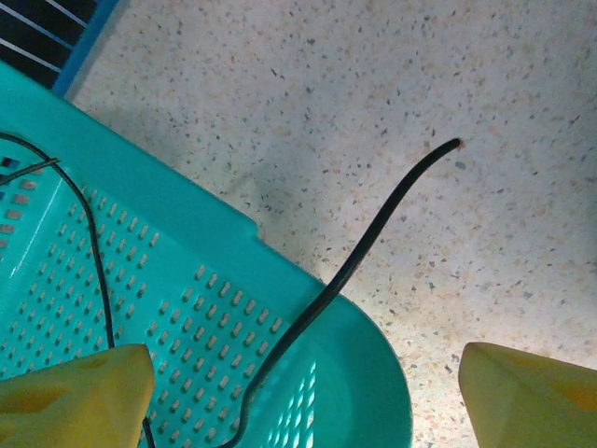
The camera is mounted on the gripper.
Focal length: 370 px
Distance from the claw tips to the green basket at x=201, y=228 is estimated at 4.5 cm.
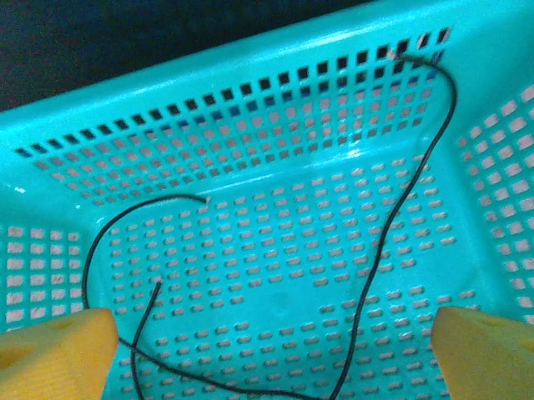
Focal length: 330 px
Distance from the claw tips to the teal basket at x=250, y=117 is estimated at 13.5 cm.
